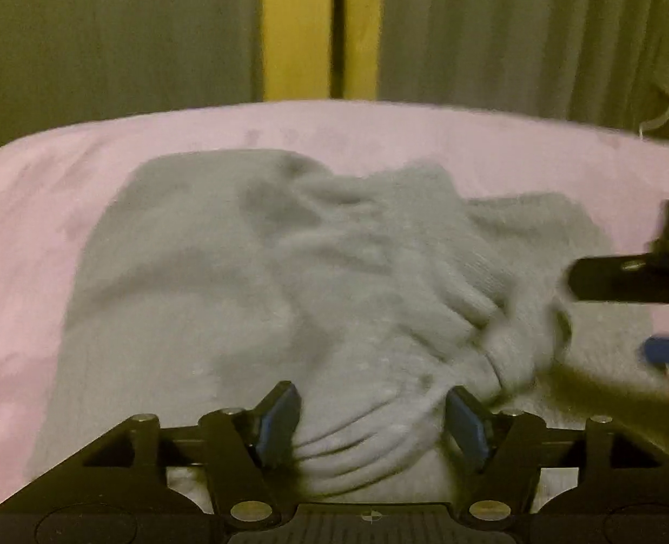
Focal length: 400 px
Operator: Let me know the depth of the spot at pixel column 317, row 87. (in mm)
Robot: About 1137 mm.
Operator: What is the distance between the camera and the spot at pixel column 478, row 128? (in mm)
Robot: About 520 mm.
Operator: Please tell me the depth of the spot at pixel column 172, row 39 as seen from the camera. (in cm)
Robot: About 101.2 cm.
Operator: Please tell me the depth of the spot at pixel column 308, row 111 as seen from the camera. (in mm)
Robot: About 537 mm.
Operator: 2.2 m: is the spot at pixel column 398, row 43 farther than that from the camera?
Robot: No.
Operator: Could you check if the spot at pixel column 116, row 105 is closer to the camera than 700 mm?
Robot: No.
